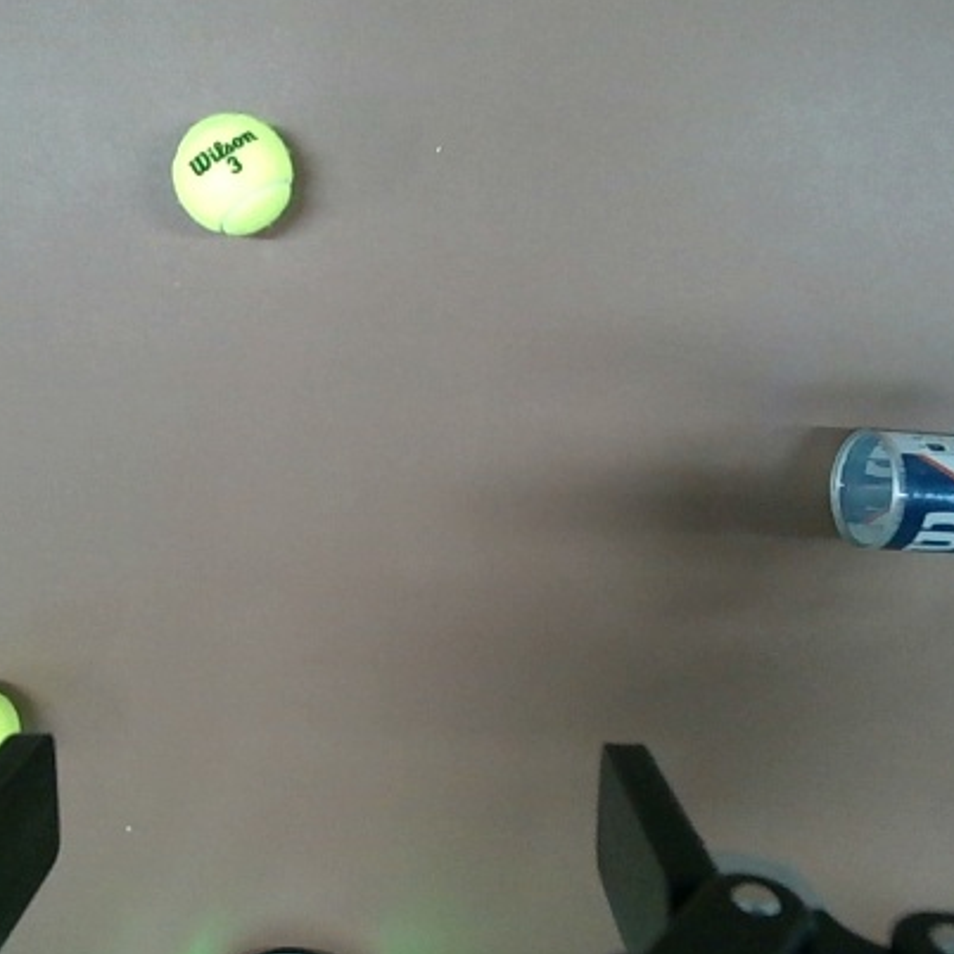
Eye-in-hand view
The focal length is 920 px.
[request] For alignment with the tennis ball at pixel [233, 174], would you move the gripper left or right? Tell me briefly.
[reply] Hmm, left.
[request] How far is the tennis ball at pixel [233, 174] beyond where the jaws currently end, along the gripper axis? Tell me briefly.
[reply] About 366 millimetres.
